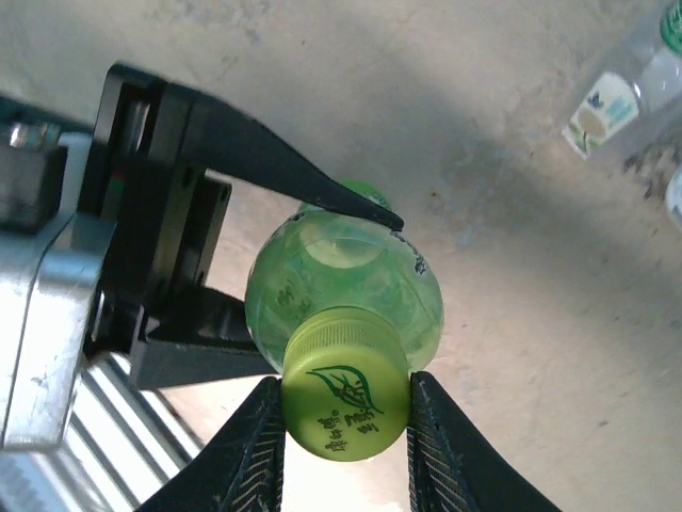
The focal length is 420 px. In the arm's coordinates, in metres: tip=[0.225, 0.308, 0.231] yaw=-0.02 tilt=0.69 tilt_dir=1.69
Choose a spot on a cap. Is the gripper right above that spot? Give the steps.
Cap: pixel (344, 394)
Where the gripper would land: (347, 396)
Gap right in the image ≈ 0.000 m
Gap up in the image ≈ 0.002 m
Image right, in the arm's axes = (cos(yaw), sin(yaw)) = (cos(-0.02), sin(-0.02)) = (1.000, -0.020)
Image up, in the arm's axes = (-sin(yaw), cos(yaw)) = (0.020, 1.000)
Move = gap right * image right + gap up * image up = 0.000 * (1.000, -0.020) + 0.002 * (0.020, 1.000) = (0.000, 0.002) m
Target = tip + move = (0.225, 0.308) + (0.000, 0.002) = (0.225, 0.310) m
Distance to move = sqrt(0.000^2 + 0.002^2) = 0.002 m
Lined up (within 0.02 m)? 0.002 < 0.02, so yes
